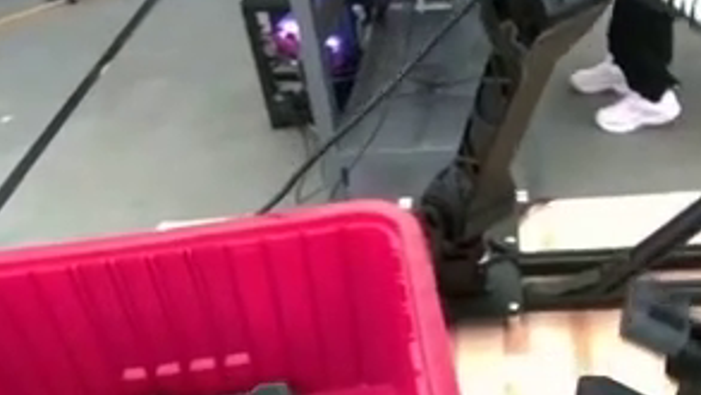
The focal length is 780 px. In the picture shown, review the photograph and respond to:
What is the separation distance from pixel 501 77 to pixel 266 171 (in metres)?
2.07

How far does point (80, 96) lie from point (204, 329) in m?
2.89

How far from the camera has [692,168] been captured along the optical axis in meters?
2.37

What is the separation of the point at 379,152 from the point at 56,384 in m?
1.75

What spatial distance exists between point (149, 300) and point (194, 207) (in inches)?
74.97

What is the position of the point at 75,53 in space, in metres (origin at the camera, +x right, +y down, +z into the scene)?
(-1.273, -0.657, 3.703)

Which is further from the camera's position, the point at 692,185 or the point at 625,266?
the point at 692,185

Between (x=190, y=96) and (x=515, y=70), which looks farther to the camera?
(x=190, y=96)

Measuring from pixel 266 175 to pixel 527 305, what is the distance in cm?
187.3

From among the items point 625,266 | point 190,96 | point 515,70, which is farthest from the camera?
point 190,96

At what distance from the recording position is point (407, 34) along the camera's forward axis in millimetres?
2763

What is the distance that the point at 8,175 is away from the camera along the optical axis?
2895 mm

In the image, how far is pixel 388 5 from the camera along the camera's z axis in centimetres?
284.9

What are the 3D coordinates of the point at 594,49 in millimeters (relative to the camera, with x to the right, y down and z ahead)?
(937, -563, 3022)

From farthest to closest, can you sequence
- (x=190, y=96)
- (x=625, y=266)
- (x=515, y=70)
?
(x=190, y=96)
(x=625, y=266)
(x=515, y=70)

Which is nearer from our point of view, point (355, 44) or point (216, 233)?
point (216, 233)

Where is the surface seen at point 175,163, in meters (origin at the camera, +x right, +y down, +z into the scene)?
(-0.611, -0.112, 2.760)

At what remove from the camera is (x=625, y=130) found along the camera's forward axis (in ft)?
8.47

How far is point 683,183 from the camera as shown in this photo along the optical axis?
2.31 meters

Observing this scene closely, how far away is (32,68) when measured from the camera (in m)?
3.66

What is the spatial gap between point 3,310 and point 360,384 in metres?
0.32

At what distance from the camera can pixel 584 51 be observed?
301.8 centimetres

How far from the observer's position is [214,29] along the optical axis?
367.3 centimetres
